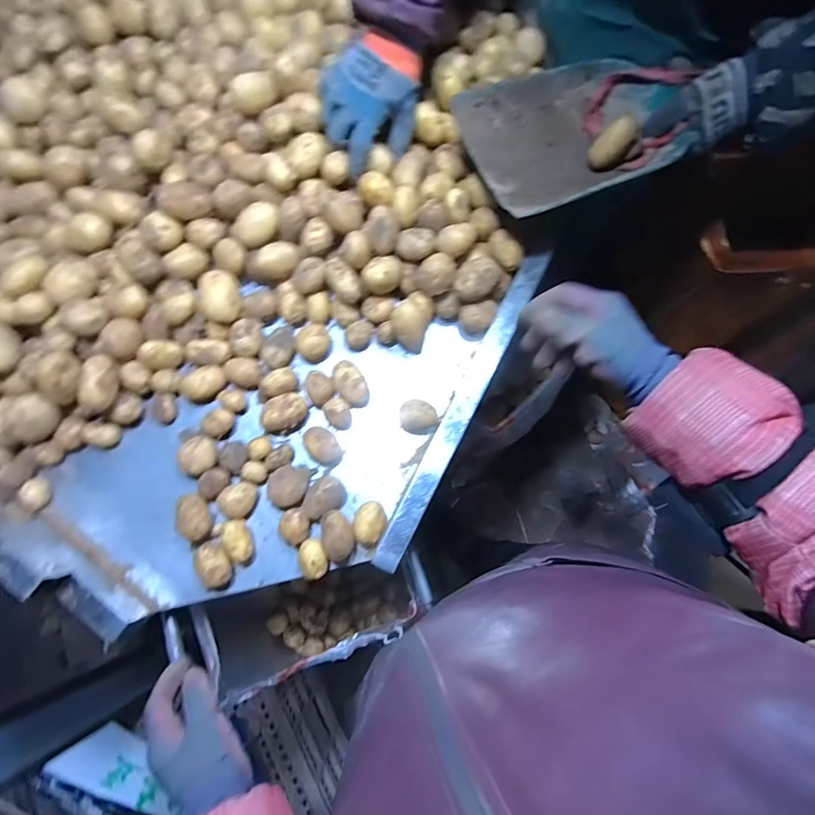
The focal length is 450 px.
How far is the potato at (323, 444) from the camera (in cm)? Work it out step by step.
Opposite edges: (309, 428), (335, 466)
Physical span ~ 5.1 cm
Span in the image = sqrt((335 - 309)**2 + (466 - 428)**2) = 46 px
Distance = focal length * physical span / span in the image = 450 * 5.1 / 46 = 49.9 cm
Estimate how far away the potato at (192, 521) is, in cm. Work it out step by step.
Opposite edges: (194, 492), (194, 544)
Physical span ~ 5.5 cm
Span in the image = 544 - 492 = 52 px
Distance = focal length * physical span / span in the image = 450 * 5.5 / 52 = 47.6 cm
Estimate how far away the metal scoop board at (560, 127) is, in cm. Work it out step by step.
Opposite edges: (459, 132), (694, 74)
Physical span ~ 27.4 cm
Span in the image = sqrt((694 - 459)**2 + (132 - 74)**2) = 242 px
Distance = focal length * physical span / span in the image = 450 * 27.4 / 242 = 51.0 cm
